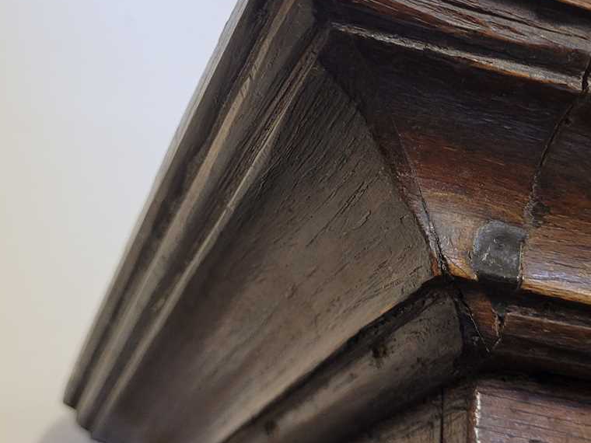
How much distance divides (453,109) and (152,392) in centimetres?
39

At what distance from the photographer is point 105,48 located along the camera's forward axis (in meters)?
1.01

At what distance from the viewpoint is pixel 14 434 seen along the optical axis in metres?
0.81

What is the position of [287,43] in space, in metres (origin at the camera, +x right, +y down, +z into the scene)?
(0.00, -0.06, 0.29)

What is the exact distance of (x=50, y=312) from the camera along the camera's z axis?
2.86ft

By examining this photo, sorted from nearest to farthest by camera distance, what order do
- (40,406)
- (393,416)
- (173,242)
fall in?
1. (393,416)
2. (173,242)
3. (40,406)

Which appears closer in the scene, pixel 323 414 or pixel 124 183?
pixel 323 414

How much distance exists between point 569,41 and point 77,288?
2.30 feet

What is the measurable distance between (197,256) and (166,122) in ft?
1.93

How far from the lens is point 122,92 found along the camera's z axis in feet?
3.26

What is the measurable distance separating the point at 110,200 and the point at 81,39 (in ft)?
0.66

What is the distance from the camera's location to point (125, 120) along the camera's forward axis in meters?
0.98

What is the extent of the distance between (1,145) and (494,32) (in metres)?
0.75

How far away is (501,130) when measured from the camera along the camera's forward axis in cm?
28

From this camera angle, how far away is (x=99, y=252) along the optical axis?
36.0 inches

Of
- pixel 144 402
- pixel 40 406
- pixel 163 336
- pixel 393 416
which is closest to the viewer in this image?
pixel 393 416

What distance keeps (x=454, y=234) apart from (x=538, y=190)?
4cm

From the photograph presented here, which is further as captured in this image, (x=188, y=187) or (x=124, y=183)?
(x=124, y=183)

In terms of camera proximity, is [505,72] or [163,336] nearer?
[505,72]

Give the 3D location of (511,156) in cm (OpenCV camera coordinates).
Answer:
(7, -2, 28)

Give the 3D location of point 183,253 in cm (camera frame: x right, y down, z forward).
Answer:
(-6, 2, 44)

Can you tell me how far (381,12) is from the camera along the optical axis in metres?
0.26

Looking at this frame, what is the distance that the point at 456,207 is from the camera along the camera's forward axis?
280 millimetres
